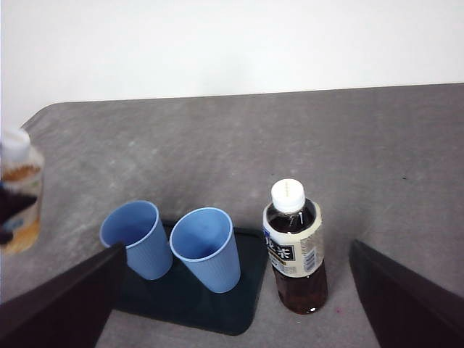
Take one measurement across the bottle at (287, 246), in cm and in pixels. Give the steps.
Physical size ~ 5.7 cm
Edges: (267, 248), (322, 244)
Size in the image = sqrt((322 - 267)**2 + (248 - 244)**2) = 55 px
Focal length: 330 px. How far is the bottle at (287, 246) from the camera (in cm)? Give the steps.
Depth = focal length * physical size / size in the image = 330 * 5.7 / 55 = 34.2 cm
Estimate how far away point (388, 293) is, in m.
0.094
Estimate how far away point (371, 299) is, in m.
0.104
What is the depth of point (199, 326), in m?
0.435
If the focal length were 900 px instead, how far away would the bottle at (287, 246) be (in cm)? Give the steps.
Depth = focal length * physical size / size in the image = 900 * 5.7 / 55 = 93.3 cm
